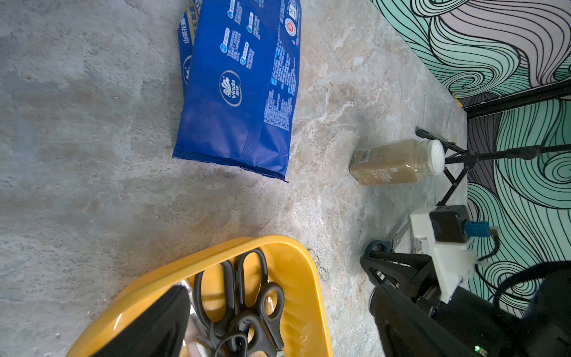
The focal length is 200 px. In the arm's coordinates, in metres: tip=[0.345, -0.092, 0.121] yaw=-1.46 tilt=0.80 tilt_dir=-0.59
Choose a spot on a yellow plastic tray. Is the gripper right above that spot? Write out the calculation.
Yellow plastic tray: pixel (292, 270)
Spot straight below the gripper: (215, 250)
Gap right in the picture ≈ 0.061 m
Gap up in the picture ≈ -0.018 m
Picture right, in the arm's axes = (cos(yaw), sin(yaw)) = (cos(-1.46), sin(-1.46)) = (0.111, -0.994)
Picture up, in the arm's axes = (-sin(yaw), cos(yaw)) = (0.994, 0.111)
Move = gap right · picture right + gap up · picture up = 0.061 · (0.111, -0.994) + (-0.018) · (0.994, 0.111) = (-0.011, -0.063) m
New position = tip + move = (0.345, -0.092) + (-0.011, -0.063) = (0.334, -0.155) m
Length of the move = √((-0.011)² + (-0.063)²) = 0.064 m
Lined up (within 0.02 m)? 0.064 ≥ 0.02, so no
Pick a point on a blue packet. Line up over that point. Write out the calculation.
Blue packet: pixel (241, 48)
Spot straight below the gripper: (215, 250)
Gap right in the picture ≈ 0.004 m
Gap up in the picture ≈ 0.167 m
Picture right, in the arm's axes = (cos(yaw), sin(yaw)) = (cos(-1.46), sin(-1.46)) = (0.111, -0.994)
Picture up, in the arm's axes = (-sin(yaw), cos(yaw)) = (0.994, 0.111)
Move = gap right · picture right + gap up · picture up = 0.004 · (0.111, -0.994) + 0.167 · (0.994, 0.111) = (0.166, 0.015) m
New position = tip + move = (0.345, -0.092) + (0.166, 0.015) = (0.511, -0.077) m
Length of the move = √(0.166² + 0.015²) = 0.167 m
Lined up before the move (within 0.02 m)? 0.167 ≥ 0.02, so no
